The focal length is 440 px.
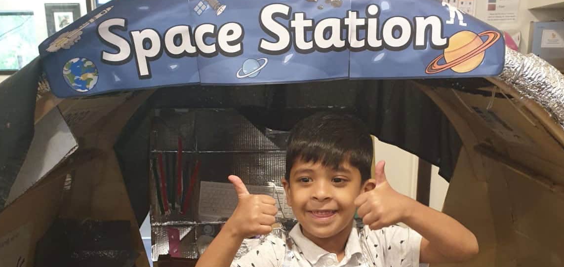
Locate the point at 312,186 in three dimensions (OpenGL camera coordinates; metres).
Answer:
(0.06, -0.10, -0.79)

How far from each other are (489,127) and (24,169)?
3.86 feet

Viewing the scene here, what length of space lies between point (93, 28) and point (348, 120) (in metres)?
0.51

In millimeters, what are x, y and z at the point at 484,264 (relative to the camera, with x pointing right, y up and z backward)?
(708, -459, -1532)

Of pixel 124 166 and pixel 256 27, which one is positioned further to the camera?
pixel 124 166

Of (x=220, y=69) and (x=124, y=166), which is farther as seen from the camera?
(x=124, y=166)

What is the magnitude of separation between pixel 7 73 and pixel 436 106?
1.90 metres

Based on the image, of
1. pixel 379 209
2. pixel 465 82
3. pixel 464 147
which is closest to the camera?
pixel 379 209

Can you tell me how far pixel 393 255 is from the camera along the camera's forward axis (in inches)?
34.6

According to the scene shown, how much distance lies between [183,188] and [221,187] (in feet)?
0.44

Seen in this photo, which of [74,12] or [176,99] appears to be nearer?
[176,99]

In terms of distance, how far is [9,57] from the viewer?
2018mm

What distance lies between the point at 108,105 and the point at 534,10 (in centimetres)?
163

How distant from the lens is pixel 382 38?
793 mm

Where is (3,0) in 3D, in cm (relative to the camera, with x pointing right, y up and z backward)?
(-127, 61, -197)

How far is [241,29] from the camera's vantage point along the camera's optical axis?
790 mm

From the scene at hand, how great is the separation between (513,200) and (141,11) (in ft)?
4.10

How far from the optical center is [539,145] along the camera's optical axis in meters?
1.05

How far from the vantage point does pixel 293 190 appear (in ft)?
2.68

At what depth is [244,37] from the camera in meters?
0.79

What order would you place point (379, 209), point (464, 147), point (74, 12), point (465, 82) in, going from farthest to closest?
point (74, 12), point (464, 147), point (465, 82), point (379, 209)

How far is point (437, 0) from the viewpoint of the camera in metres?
0.81

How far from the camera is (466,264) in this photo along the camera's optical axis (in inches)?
61.5
